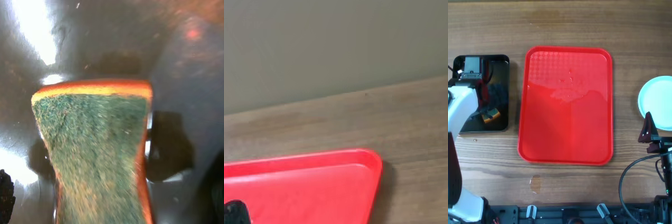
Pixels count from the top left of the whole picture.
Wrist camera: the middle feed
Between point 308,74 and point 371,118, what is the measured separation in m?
0.177

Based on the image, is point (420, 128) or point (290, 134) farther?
point (290, 134)

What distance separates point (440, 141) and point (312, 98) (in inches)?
12.35

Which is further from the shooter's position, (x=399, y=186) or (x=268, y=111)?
(x=268, y=111)

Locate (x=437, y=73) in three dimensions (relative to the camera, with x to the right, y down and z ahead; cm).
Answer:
(17.8, -6.7, 62.2)

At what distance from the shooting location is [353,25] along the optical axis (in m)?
0.615

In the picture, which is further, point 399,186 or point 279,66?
point 279,66

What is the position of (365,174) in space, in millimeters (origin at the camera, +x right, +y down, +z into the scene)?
(36, 72, 434)

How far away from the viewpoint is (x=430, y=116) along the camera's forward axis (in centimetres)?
50.3

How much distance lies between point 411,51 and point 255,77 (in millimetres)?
287

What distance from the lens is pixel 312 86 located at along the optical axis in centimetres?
69.0

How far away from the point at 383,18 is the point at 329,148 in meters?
0.236

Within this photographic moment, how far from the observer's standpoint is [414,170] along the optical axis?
0.410 m

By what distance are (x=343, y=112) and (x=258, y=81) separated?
192mm

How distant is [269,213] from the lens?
1.419 feet

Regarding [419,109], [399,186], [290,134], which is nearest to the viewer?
[399,186]

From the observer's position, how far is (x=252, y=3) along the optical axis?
63.7 centimetres

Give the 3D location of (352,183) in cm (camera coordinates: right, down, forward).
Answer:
(2.0, 8.1, 42.8)

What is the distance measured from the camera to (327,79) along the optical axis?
67.5 cm

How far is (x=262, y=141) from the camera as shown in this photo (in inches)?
23.59

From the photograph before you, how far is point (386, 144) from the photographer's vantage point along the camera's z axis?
47.6 centimetres

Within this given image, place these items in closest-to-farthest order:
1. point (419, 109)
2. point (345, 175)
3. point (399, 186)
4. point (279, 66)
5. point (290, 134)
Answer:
point (399, 186) → point (345, 175) → point (419, 109) → point (290, 134) → point (279, 66)

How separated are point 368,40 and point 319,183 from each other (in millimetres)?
277
